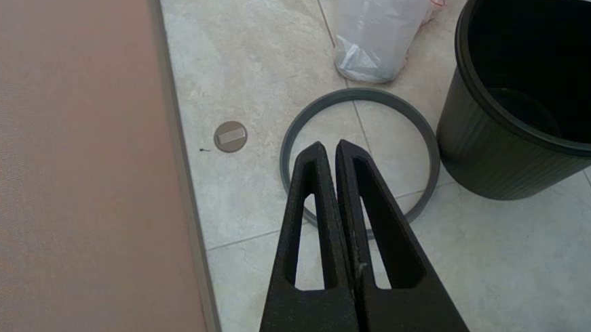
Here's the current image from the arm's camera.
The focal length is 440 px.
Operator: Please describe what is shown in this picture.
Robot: The picture shows a black gripper above a pale tiled floor, with a grey ring, a small round disc, a translucent plastic bag and a black bin nearby, and a flat pinkish-brown surface on the left.
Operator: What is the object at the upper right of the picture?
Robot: It is an open, empty black bin with a ribbed exterior.
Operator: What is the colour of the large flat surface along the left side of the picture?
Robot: Pinkish brown
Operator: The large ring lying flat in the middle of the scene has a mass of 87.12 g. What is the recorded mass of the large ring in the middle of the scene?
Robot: 87.12 g
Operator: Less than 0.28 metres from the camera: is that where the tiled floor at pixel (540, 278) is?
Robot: No
